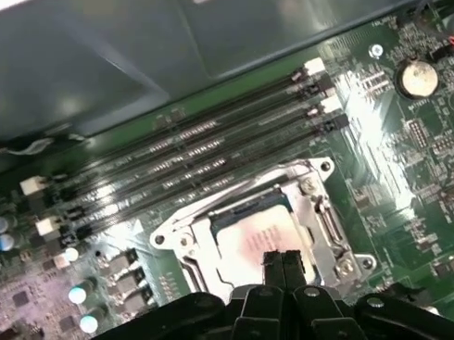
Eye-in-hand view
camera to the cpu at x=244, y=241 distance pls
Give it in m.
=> roughly 0.184m
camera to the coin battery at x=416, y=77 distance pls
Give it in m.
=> roughly 0.198m
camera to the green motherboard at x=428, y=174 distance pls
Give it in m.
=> roughly 0.200m
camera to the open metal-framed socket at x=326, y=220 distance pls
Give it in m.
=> roughly 0.188m
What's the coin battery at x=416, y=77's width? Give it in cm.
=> roughly 2.3cm
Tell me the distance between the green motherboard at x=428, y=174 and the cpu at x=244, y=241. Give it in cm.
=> roughly 10.6cm
